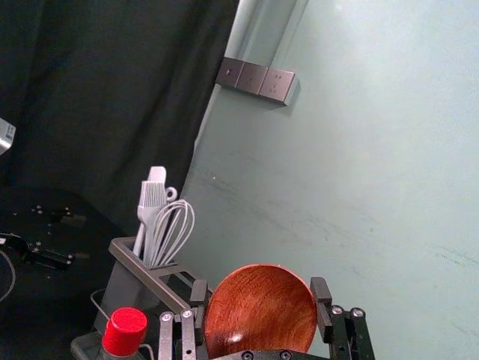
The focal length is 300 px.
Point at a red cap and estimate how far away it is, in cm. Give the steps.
Pixel: (125, 330)
Edge pixels: (106, 325), (143, 338)
Size in the image = sqrt((143 - 106)^2 + (338 - 325)^2) = 39 px
Physical size: about 3.0 cm
Distance from the camera = focal length * physical size / size in the image = 300 * 3.0 / 39 = 23.1 cm
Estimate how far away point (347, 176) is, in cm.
77.2
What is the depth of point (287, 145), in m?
0.86
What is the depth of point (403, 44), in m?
0.72
